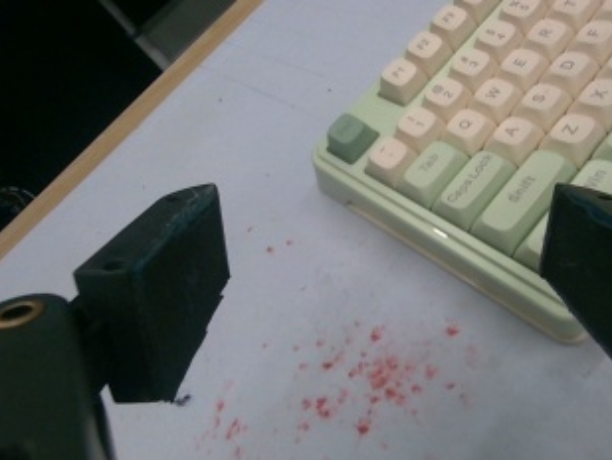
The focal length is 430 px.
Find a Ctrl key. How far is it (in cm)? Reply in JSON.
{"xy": [351, 135], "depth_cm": 19.3}
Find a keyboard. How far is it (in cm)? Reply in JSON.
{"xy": [597, 94], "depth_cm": 16.0}
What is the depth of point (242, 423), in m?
0.18
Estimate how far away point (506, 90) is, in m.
0.18
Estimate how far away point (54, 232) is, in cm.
33.7
